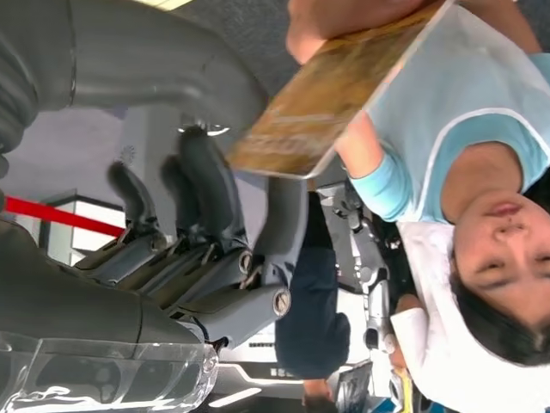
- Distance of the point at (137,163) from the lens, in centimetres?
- Approximately 145.5 cm.
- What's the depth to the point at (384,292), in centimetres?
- It's 169.1 cm away.
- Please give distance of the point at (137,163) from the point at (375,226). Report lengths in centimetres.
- About 112.6 cm apart.
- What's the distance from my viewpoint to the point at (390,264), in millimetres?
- The camera is 1747 mm from the point at (390,264).
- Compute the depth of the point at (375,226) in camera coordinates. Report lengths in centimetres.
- 181.3 cm, roughly.
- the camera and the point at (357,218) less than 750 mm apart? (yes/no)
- no
